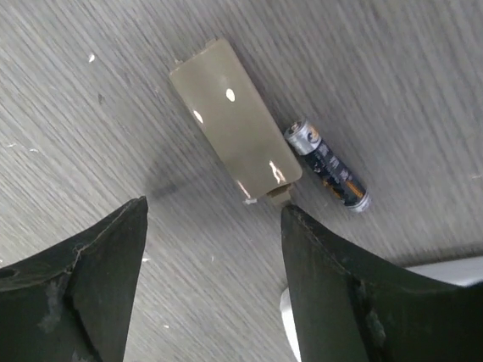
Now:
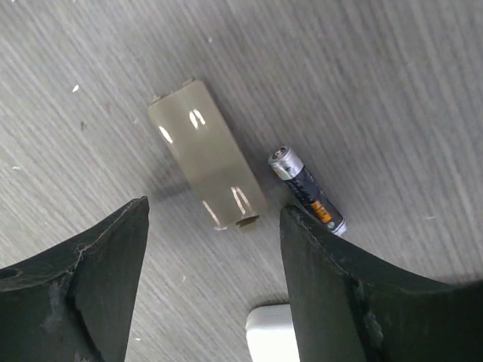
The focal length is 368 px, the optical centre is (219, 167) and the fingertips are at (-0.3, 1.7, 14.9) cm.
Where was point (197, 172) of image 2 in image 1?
[224, 140]
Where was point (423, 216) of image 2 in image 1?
[468, 175]
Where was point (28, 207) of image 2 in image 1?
[47, 191]
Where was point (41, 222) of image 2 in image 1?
[61, 207]
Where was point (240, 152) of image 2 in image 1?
[270, 116]
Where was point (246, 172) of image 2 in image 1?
[277, 137]
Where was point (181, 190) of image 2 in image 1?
[206, 161]
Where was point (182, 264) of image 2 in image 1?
[210, 244]
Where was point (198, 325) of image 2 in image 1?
[229, 309]
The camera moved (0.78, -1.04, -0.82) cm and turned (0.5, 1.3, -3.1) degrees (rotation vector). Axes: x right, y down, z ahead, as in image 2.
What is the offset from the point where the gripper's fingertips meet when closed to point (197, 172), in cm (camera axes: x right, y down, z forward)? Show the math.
Same point in image 1: (224, 140)
Lens distortion: small
Corrected for the turn = (224, 140) rotated by (-0.5, -1.3, 3.1) degrees = (217, 143)
Parallax in y = 143 - 172 = -29 px
Pixels from centre = 143 - 167 = -24 px
Depth = (focal length * move down - pixels from centre * move ahead) / parallax = (368 * (-1.04) - (-24) * (-0.82)) / (-29) = (-382.72 - 19.68) / (-29) = -402.4 / (-29) = 13.9 cm
Right of the camera = (x - centre x) * depth / focal length = (197 - 219) * 13.9 / 368 = -0.8 cm
Down from the camera = (y - centre y) * depth / focal length = (172 - 167) * 13.9 / 368 = 0.2 cm
From the fingertips = (right, down, depth) - fingertips = (-0.8, 0.2, 13.9) - (-0.3, 1.7, 14.9) = (-0.5, -1.5, -1.0) cm
Between the fingers? maybe
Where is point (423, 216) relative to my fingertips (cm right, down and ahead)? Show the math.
Same point in image 1: (468, 175)
Lens distortion: small
Corrected for the turn = (468, 175) rotated by (-0.5, -1.3, 3.1) degrees = (455, 191)
Parallax in x = 455 - 423 = 32 px
Pixels from centre = 455 - 219 = 236 px
Depth = (focal length * move right - pixels from centre * move ahead) / parallax = (368 * 0.78 - 236 * (-0.82)) / 32 = (287.04 - (-193.52)) / 32 = 480.56 / 32 = 15.0 cm
Right of the camera = (x - centre x) * depth / focal length = (423 - 219) * 15.0 / 368 = 8.3 cm
Down from the camera = (y - centre y) * depth / focal length = (216 - 167) * 15.0 / 368 = 2.0 cm
From the fingertips = (right, down, depth) - fingertips = (8.3, 2.0, 15.0) - (-0.3, 1.7, 14.9) = (8.6, 0.3, 0.1) cm
Between the fingers? no
